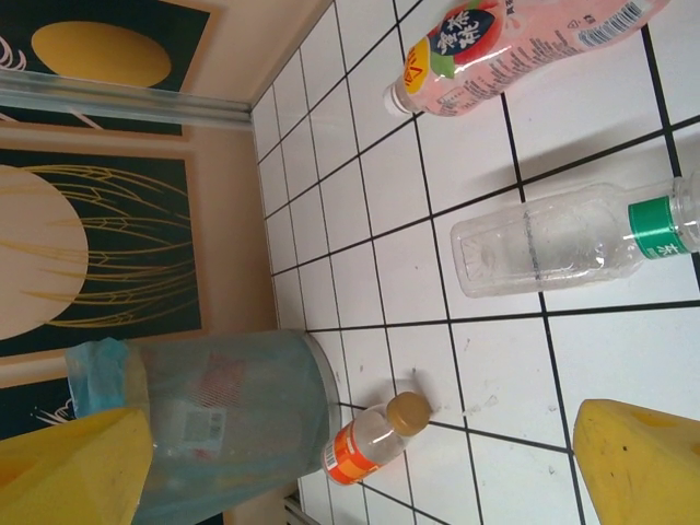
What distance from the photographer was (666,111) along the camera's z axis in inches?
9.68

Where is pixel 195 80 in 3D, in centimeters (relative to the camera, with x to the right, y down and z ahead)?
(-26.2, -31.7, 72.9)

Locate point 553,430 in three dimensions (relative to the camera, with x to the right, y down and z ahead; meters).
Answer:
(0.152, 0.122, 0.320)

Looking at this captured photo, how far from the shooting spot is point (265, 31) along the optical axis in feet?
2.059

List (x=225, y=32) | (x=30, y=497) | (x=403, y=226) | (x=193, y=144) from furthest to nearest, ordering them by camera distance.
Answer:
(x=193, y=144), (x=225, y=32), (x=403, y=226), (x=30, y=497)

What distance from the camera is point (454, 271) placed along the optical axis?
394 millimetres

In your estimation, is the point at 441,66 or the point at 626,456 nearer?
the point at 626,456

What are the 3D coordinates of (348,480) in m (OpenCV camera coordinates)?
(-0.002, 0.240, 0.482)

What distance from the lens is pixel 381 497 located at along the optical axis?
1.700ft

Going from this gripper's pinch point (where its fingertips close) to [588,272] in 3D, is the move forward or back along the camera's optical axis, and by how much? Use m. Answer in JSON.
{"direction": "forward", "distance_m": 0.155}

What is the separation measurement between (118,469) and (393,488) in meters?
0.478

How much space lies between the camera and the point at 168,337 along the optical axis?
72.5cm

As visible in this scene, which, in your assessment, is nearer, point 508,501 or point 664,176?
point 664,176

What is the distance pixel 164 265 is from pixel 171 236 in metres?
0.052

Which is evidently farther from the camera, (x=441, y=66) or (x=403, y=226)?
(x=403, y=226)

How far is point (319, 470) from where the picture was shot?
65.2 cm

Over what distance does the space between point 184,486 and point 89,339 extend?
0.326m

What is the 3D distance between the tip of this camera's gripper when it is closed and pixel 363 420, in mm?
387

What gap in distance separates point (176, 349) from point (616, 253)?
0.480 meters

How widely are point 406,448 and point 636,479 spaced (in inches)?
16.92

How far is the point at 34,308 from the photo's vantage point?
0.634m

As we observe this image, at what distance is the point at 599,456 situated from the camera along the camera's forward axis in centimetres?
8.2

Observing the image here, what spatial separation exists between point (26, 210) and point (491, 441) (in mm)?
711

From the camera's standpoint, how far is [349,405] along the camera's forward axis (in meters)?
0.566

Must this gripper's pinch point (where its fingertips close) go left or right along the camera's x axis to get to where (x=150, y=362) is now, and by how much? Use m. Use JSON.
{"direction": "left", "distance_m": 0.231}

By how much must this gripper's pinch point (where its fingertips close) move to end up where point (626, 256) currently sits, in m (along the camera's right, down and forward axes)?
(0.148, -0.040, 0.140)

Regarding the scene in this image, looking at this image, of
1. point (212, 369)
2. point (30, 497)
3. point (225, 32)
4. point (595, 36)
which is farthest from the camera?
point (225, 32)
